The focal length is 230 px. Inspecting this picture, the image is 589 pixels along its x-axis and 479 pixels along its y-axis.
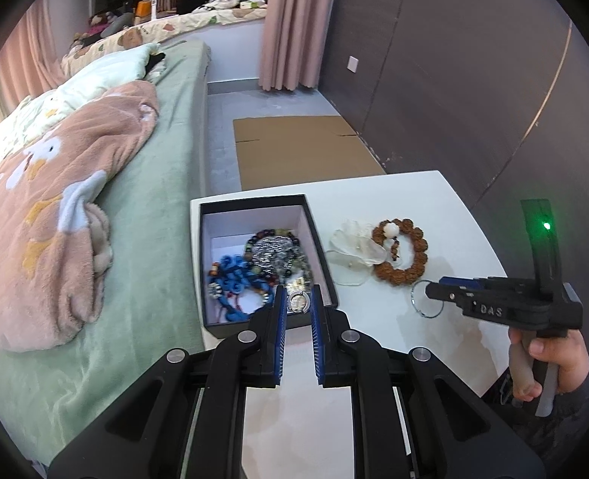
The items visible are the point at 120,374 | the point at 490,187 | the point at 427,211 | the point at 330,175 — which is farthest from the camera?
the point at 330,175

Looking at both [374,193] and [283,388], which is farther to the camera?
[374,193]

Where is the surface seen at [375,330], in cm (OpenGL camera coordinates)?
(8.4, -9.5, -22.0)

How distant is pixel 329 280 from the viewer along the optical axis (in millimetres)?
187

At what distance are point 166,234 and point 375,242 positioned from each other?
253 millimetres

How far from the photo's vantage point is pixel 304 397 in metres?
0.177

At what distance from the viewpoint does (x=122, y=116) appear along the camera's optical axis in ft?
1.036

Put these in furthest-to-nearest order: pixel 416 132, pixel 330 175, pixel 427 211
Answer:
1. pixel 330 175
2. pixel 416 132
3. pixel 427 211

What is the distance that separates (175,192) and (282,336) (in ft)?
0.954

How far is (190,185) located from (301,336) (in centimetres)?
28.7

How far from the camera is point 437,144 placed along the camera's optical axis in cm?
70.7

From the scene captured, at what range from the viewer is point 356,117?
1175 millimetres

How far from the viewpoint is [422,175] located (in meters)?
0.369

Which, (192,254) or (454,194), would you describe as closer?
(192,254)

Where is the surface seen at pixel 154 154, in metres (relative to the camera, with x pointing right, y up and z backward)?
(-0.249, 0.148, -0.337)

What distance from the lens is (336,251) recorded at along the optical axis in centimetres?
24.3

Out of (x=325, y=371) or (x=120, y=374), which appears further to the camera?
(x=120, y=374)

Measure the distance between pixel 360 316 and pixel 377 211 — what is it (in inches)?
5.95

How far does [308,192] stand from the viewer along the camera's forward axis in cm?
31.3

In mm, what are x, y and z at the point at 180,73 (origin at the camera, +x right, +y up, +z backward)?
(-394, 567, -575)

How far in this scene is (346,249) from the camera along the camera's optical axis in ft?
0.870

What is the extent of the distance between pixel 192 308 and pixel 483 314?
0.892 feet

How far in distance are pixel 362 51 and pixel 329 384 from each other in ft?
4.615
